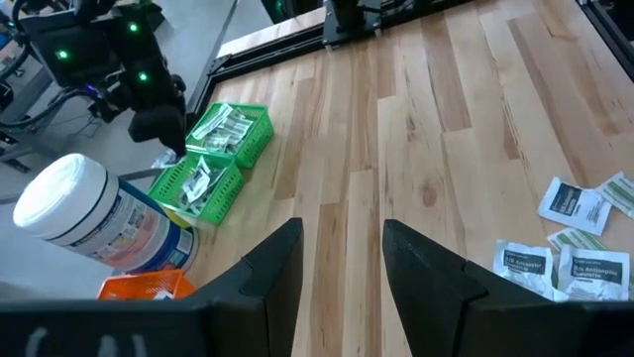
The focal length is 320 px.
Prompt: If the gripper heads right from where it is now, is it moving toward the square white packet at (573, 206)? (yes/no)
Response: yes

Prompt: Relative to the green-and-white strip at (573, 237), is the gripper positioned on the left or the right in this image?
Response: left

